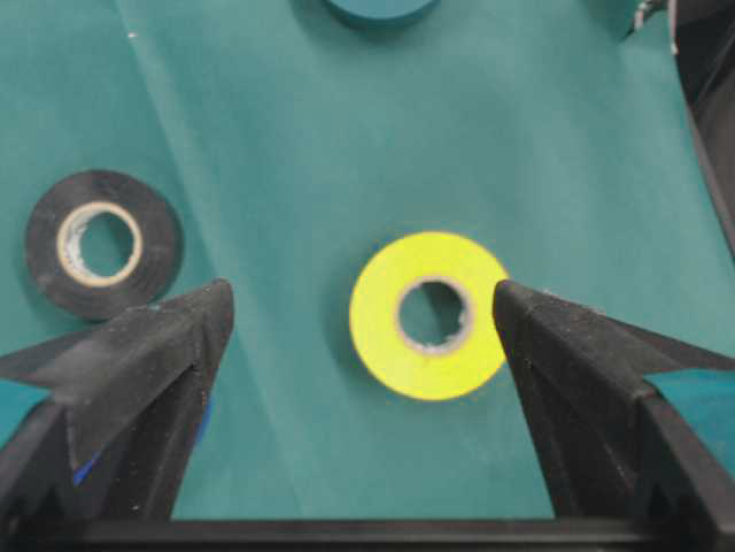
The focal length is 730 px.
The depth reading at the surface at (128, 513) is 12.2 cm.
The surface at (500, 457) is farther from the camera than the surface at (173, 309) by 21.2 cm.
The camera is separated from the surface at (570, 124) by 35.0 cm.
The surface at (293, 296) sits 34.8 cm from the camera.
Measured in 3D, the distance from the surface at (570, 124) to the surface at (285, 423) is 19.7 cm.
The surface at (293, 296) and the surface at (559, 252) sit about 12.9 cm from each other.
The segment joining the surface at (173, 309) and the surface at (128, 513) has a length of 3.7 cm.
